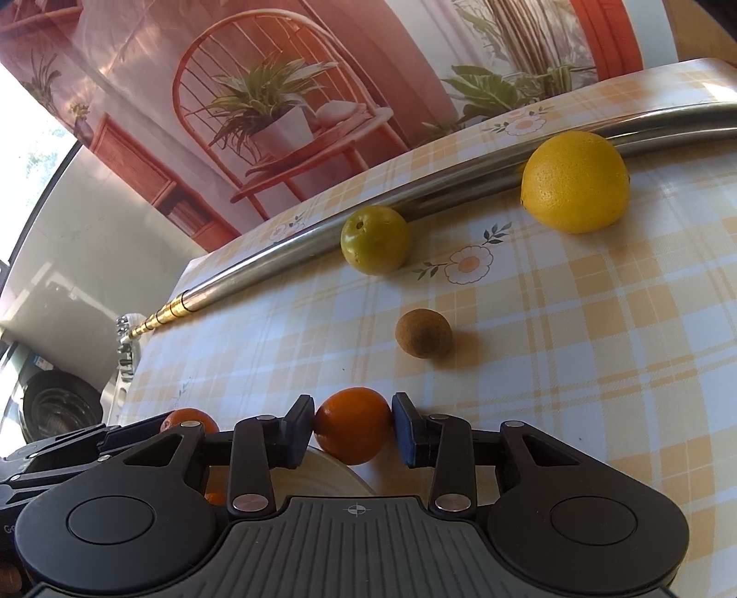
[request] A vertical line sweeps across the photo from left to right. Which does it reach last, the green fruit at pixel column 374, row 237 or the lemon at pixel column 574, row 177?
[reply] the lemon
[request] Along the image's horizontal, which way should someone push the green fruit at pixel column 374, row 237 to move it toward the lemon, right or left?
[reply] right
